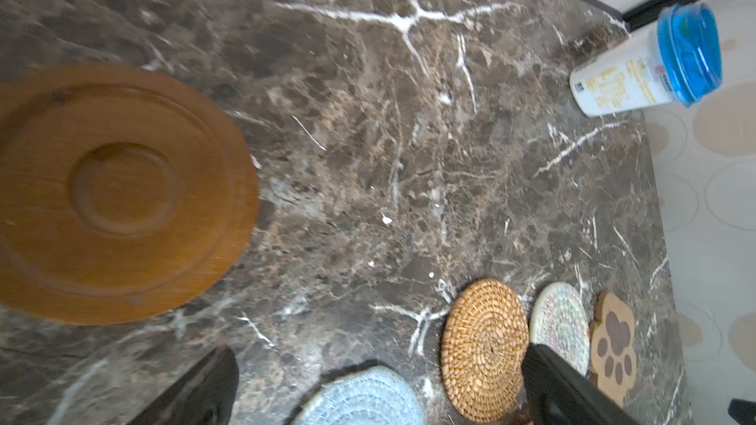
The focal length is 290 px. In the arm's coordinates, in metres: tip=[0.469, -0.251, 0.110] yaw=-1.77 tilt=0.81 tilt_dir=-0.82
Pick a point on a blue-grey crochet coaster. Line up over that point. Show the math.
Blue-grey crochet coaster: at (362, 416)
Spot straight below the gripper: (299, 310)
Offset right in the picture ≈ 0.040 m
Offset up in the picture ≈ -0.062 m
Picture right, in the arm's axes = (cos(yaw), sin(yaw)) = (cos(-1.77), sin(-1.77)) = (-0.198, -0.980)
Picture up, in the arm's axes = (-sin(yaw), cos(yaw)) = (0.980, -0.198)
Move = offset right × picture right + offset up × picture up = 0.040 × (-0.198, -0.980) + (-0.062) × (0.980, -0.198) = (-0.069, -0.027) m
New position = tip + move = (0.469, -0.251) + (-0.069, -0.027) = (0.400, -0.278) m
Distance to move = √((-0.069)² + (-0.027)²) = 0.074 m
Lined up already (within 0.02 m)? 0.074 ≥ 0.02, so no
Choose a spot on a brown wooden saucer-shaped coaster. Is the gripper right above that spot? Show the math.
Brown wooden saucer-shaped coaster: at (114, 174)
Spot straight below the gripper: (299, 310)
Offset right in the picture ≈ -0.090 m
Offset up in the picture ≈ 0.066 m
Picture right, in the arm's axes = (cos(yaw), sin(yaw)) = (cos(-1.77), sin(-1.77)) = (-0.198, -0.980)
Picture up, in the arm's axes = (-sin(yaw), cos(yaw)) = (0.980, -0.198)
Move = offset right × picture right + offset up × picture up = -0.090 × (-0.198, -0.980) + 0.066 × (0.980, -0.198) = (0.083, 0.075) m
New position = tip + move = (0.469, -0.251) + (0.083, 0.075) = (0.552, -0.176) m
Distance to move = √(0.083² + 0.075²) = 0.112 m
Lined up (within 0.02 m)? 0.112 ≥ 0.02, so no
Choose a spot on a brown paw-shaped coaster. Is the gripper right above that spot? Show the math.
Brown paw-shaped coaster: at (612, 331)
Spot straight below the gripper: (299, 310)
Offset right in the picture ≈ 0.383 m
Offset up in the picture ≈ -0.061 m
Picture right, in the arm's axes = (cos(yaw), sin(yaw)) = (cos(-1.77), sin(-1.77)) = (-0.198, -0.980)
Picture up, in the arm's axes = (-sin(yaw), cos(yaw)) = (0.980, -0.198)
Move = offset right × picture right + offset up × picture up = 0.383 × (-0.198, -0.980) + (-0.061) × (0.980, -0.198) = (-0.136, -0.363) m
New position = tip + move = (0.469, -0.251) + (-0.136, -0.363) = (0.333, -0.614) m
Distance to move = √((-0.136)² + (-0.363)²) = 0.388 m
Lined up (within 0.02 m)? 0.388 ≥ 0.02, so no
